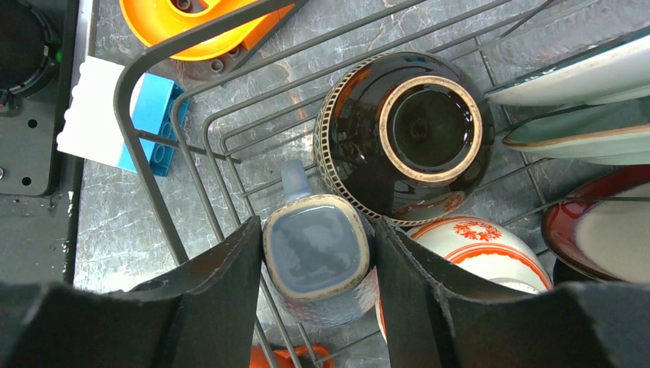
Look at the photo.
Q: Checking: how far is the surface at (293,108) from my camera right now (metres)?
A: ~0.221 m
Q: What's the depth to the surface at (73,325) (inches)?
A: ~1.6 in
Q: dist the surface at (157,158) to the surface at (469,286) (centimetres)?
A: ~21.5 cm
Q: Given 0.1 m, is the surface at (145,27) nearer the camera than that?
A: nope
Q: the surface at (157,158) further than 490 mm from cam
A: nope
